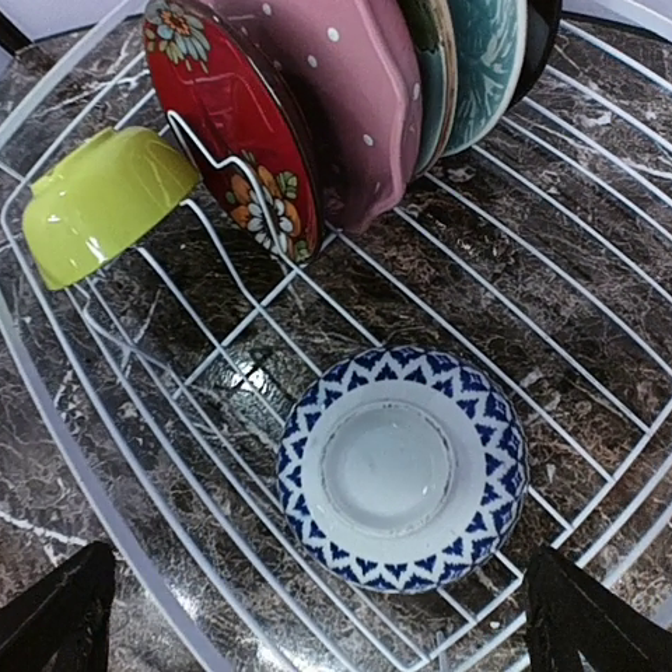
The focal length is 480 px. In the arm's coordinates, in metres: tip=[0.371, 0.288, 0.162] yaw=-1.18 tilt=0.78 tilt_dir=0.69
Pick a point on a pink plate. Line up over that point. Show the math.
Pink plate: at (342, 52)
Going straight down, the gripper lands at: (376, 540)
Gap right in the picture: about 0.002 m
Gap up in the picture: about 0.182 m
Picture right, in the arm's axes = (cos(yaw), sin(yaw)) = (cos(-1.18), sin(-1.18)) = (0.381, -0.925)
Picture up, in the arm's axes = (-sin(yaw), cos(yaw)) = (0.925, 0.381)
Move = gap right * picture right + gap up * picture up = 0.002 * (0.381, -0.925) + 0.182 * (0.925, 0.381) = (0.169, 0.067) m
New position = tip + move = (0.371, 0.288) + (0.169, 0.067) = (0.540, 0.355) m
Distance to move = sqrt(0.169^2 + 0.067^2) = 0.182 m
Lined up already (within 0.02 m)? 0.182 >= 0.02, so no
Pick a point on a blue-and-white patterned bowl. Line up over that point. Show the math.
Blue-and-white patterned bowl: at (402, 465)
Going straight down, the gripper lands at: (376, 540)
Gap right in the picture: about 0.009 m
Gap up in the picture: about 0.027 m
Picture right, in the arm's axes = (cos(yaw), sin(yaw)) = (cos(-1.18), sin(-1.18)) = (0.381, -0.925)
Picture up, in the arm's axes = (-sin(yaw), cos(yaw)) = (0.925, 0.381)
Move = gap right * picture right + gap up * picture up = 0.009 * (0.381, -0.925) + 0.027 * (0.925, 0.381) = (0.028, 0.002) m
New position = tip + move = (0.371, 0.288) + (0.028, 0.002) = (0.399, 0.290) m
Distance to move = sqrt(0.028^2 + 0.002^2) = 0.028 m
Lined up already (within 0.02 m)? 0.028 >= 0.02, so no
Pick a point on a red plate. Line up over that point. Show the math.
Red plate: at (212, 77)
Going straight down, the gripper lands at: (376, 540)
Gap right in the picture: about -0.069 m
Gap up in the picture: about 0.209 m
Picture right, in the arm's axes = (cos(yaw), sin(yaw)) = (cos(-1.18), sin(-1.18)) = (0.381, -0.925)
Picture up, in the arm's axes = (-sin(yaw), cos(yaw)) = (0.925, 0.381)
Move = gap right * picture right + gap up * picture up = -0.069 * (0.381, -0.925) + 0.209 * (0.925, 0.381) = (0.167, 0.143) m
New position = tip + move = (0.371, 0.288) + (0.167, 0.143) = (0.538, 0.431) m
Distance to move = sqrt(0.167^2 + 0.143^2) = 0.220 m
Lined up already (within 0.02 m)? 0.220 >= 0.02, so no
